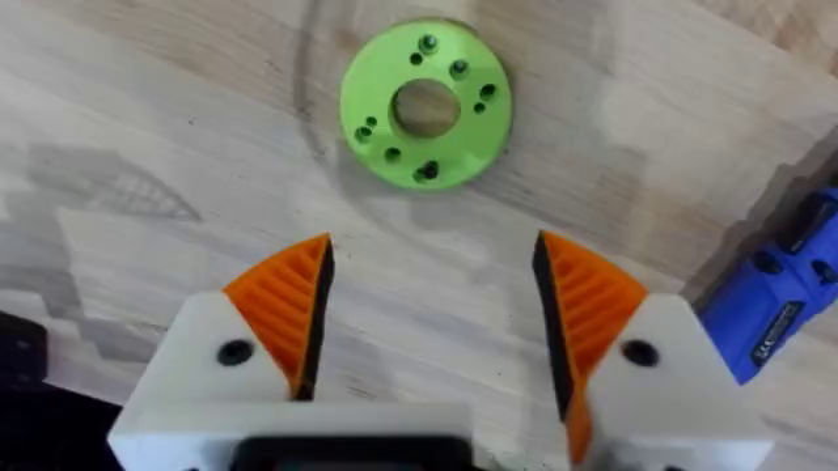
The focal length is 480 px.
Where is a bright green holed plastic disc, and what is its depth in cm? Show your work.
Pixel: (426, 50)
Edge pixels: (341, 105), (511, 105)
Size in pixels = 511 - 341 = 170 px
Real size ≈ 8.7 cm
Depth = focal length · real size / size in pixels = 480 · 8.7 / 170 = 24.6 cm
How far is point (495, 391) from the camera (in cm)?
37.8
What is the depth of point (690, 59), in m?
0.246
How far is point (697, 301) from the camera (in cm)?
32.3
